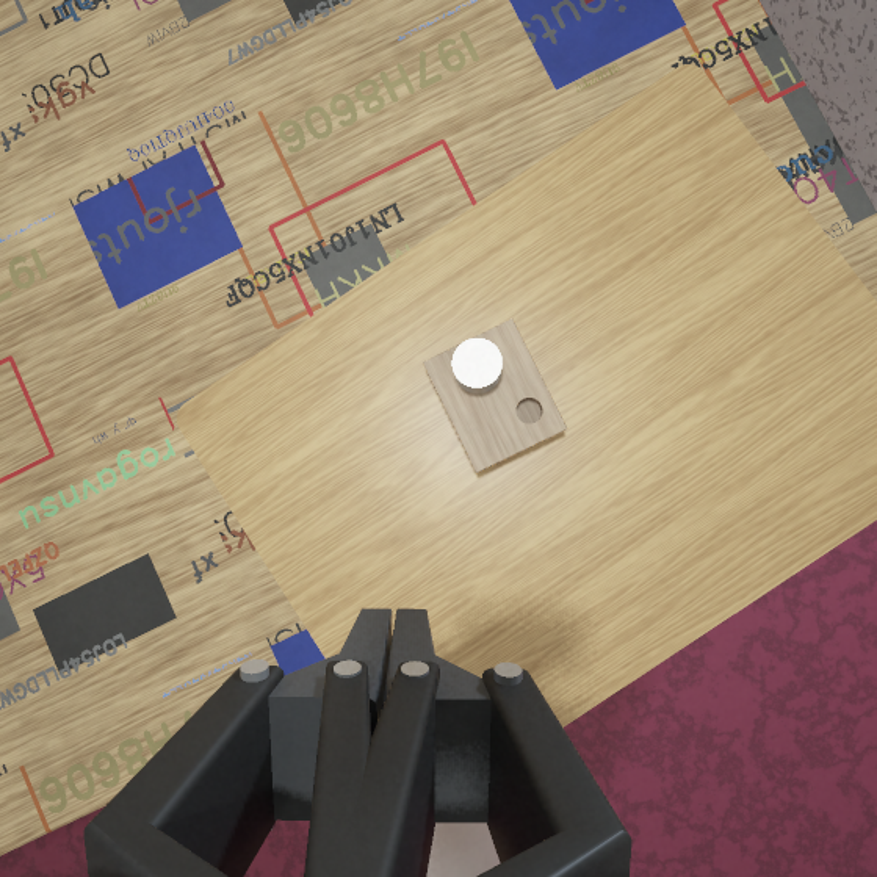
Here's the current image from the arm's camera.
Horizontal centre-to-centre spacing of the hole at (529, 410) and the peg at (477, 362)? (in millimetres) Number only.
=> 48
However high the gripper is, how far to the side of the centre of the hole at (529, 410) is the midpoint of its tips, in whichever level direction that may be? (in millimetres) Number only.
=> 101
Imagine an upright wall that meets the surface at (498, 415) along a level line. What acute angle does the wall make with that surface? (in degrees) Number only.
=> 90
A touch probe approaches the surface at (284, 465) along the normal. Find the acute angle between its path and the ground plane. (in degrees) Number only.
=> 90
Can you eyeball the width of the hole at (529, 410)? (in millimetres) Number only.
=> 19
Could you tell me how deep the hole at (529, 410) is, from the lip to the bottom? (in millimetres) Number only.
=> 15
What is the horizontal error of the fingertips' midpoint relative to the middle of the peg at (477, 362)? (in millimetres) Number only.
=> 118
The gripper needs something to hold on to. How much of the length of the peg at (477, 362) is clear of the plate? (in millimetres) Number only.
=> 33
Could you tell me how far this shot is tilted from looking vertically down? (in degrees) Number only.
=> 5
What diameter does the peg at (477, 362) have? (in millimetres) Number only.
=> 34
